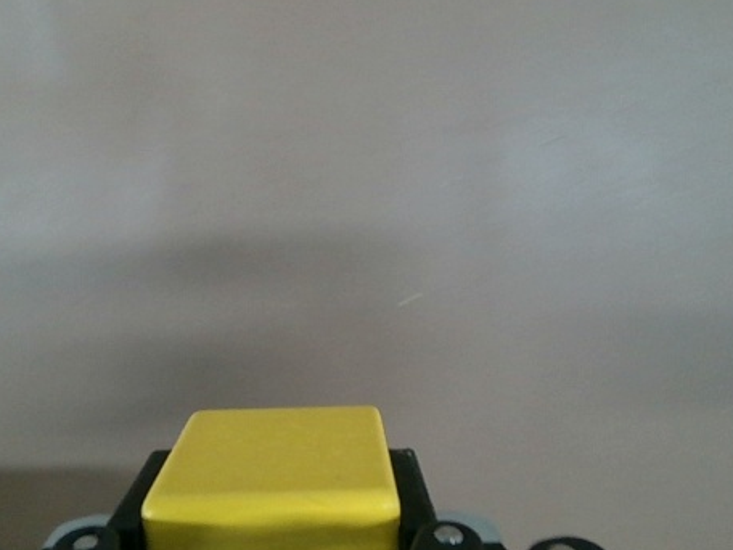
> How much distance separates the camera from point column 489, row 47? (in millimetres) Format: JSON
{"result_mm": 371}
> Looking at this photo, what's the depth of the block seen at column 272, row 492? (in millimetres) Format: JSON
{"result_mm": 124}
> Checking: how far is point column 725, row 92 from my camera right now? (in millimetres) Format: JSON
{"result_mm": 368}
